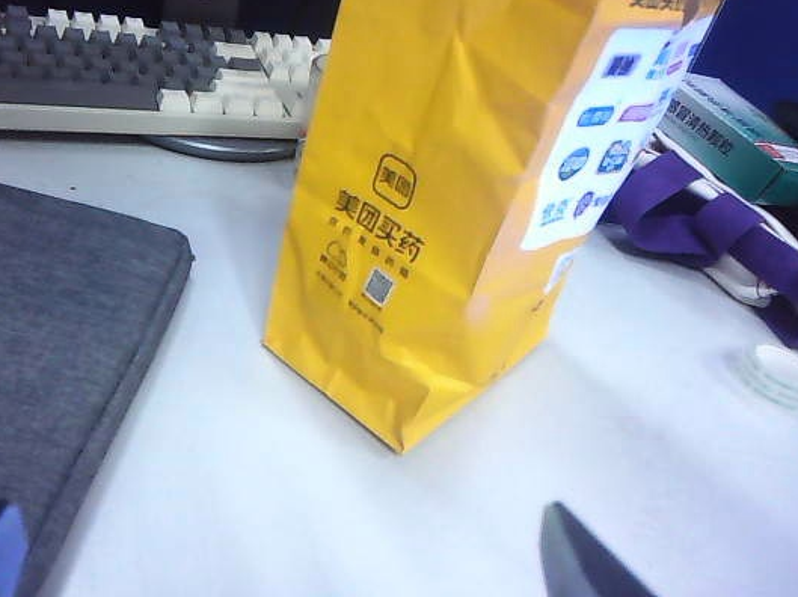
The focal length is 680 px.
Which side of the fingers is the tape at pixel (777, 373) on, and how far over? Right: 10.9 in
distance left right from fingers to the bag at pixel (483, 145)? Right: 2.2 in
Forward distance along the gripper's pointing direction, fingertips to the bag at pixel (483, 145)? Around 6.2 in
How much more must the gripper move forward for its fingers to be level with the tape at pixel (777, 373)? Around 10.7 in
